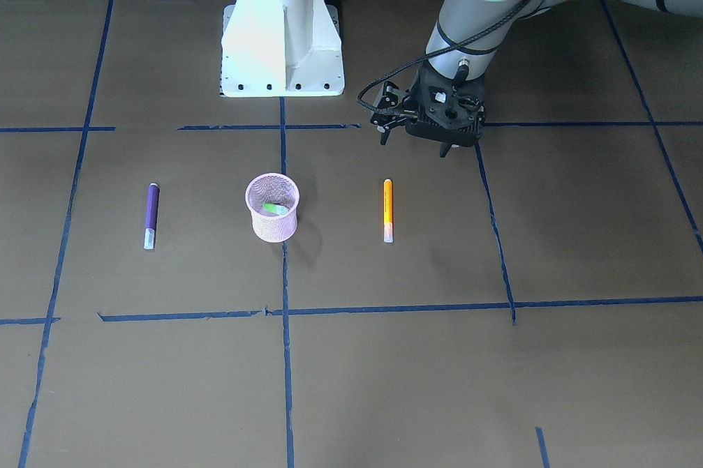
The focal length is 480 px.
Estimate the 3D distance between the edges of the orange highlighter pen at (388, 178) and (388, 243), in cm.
13.3
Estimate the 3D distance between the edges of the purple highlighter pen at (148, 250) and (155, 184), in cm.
13.3
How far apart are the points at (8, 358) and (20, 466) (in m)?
0.17
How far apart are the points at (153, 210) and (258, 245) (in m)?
0.21
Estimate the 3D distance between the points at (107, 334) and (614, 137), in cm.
107.3
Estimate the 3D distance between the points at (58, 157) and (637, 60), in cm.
129.1
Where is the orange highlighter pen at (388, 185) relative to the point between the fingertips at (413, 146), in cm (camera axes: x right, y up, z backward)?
-0.6, -2.6, -21.9
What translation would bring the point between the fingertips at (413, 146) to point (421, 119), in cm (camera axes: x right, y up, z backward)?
-2.6, -0.9, 17.7
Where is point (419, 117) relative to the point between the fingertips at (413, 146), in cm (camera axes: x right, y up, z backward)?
-2.8, -0.7, 17.7
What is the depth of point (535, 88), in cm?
106.9
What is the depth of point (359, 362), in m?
0.81
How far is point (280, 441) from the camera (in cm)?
74.9
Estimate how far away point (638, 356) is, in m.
0.83
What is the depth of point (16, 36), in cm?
106.9
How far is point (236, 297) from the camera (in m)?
0.84
